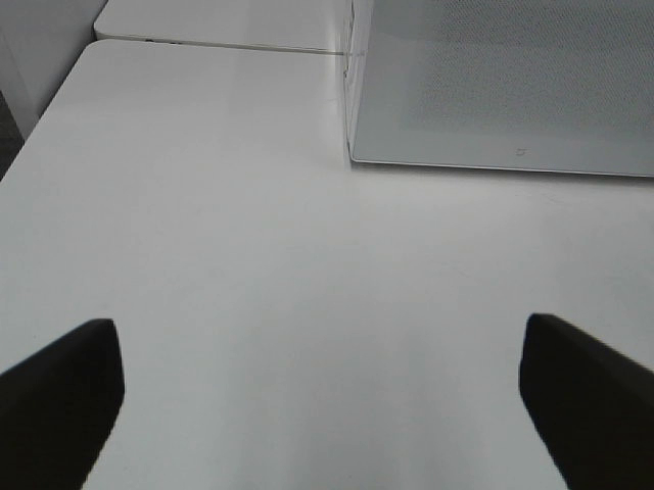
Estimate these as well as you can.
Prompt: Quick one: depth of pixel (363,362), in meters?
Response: Approximately 0.387 m.

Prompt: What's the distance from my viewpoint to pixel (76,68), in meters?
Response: It's roughly 0.637 m from the lens.

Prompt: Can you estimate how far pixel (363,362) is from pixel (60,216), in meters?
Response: approx 0.307 m

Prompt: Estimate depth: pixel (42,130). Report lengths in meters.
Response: The depth is 0.554 m.

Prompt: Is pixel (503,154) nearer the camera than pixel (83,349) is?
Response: Nope.

